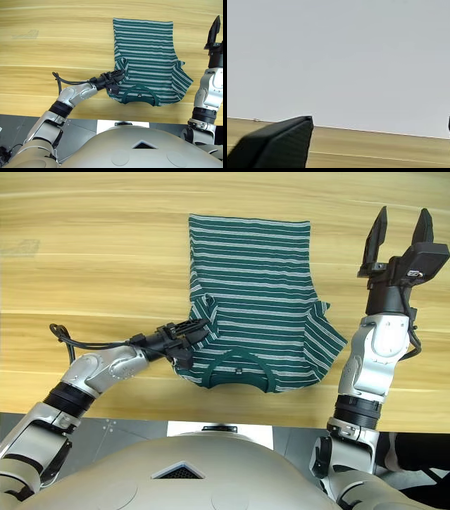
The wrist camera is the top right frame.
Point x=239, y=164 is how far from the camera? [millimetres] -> 66 mm
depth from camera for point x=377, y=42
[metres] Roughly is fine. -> 0.61 m
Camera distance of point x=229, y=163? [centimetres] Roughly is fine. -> 7 cm
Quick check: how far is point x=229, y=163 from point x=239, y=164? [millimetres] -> 3 mm
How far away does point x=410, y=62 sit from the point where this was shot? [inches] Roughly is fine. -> 24 in
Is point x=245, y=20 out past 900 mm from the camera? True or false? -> false
